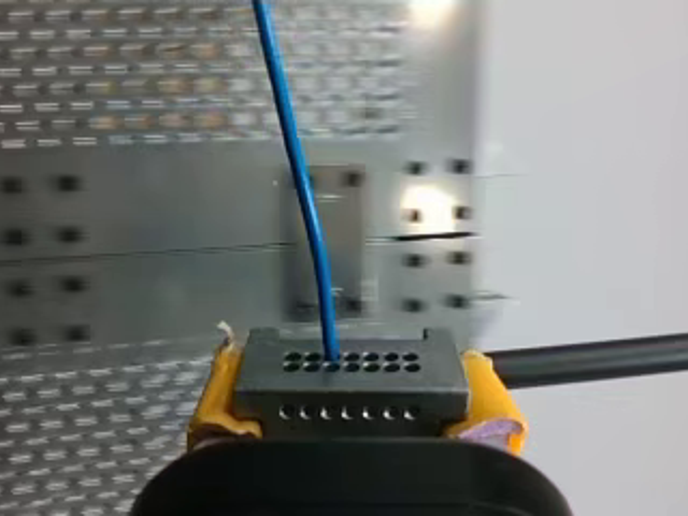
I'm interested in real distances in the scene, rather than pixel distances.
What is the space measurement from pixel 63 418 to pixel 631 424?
0.411 m

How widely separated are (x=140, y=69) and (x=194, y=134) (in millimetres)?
47

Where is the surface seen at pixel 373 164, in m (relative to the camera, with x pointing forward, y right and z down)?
(0.413, 0.018, -0.059)

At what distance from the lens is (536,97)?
0.445 m

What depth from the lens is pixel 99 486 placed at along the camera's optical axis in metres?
0.408

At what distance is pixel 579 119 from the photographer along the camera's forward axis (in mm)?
454

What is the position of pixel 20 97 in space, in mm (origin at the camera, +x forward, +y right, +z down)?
(376, -186, -92)

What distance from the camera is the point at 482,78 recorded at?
1.426 ft

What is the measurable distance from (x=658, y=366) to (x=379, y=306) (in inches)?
9.18

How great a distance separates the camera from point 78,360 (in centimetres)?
39.8

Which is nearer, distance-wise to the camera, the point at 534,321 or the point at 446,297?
the point at 446,297

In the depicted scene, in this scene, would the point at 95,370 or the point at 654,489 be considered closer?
the point at 95,370

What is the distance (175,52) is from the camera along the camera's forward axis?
0.387 metres

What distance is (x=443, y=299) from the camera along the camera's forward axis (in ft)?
1.415

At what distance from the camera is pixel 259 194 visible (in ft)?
1.325

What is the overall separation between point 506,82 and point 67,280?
1.013 ft
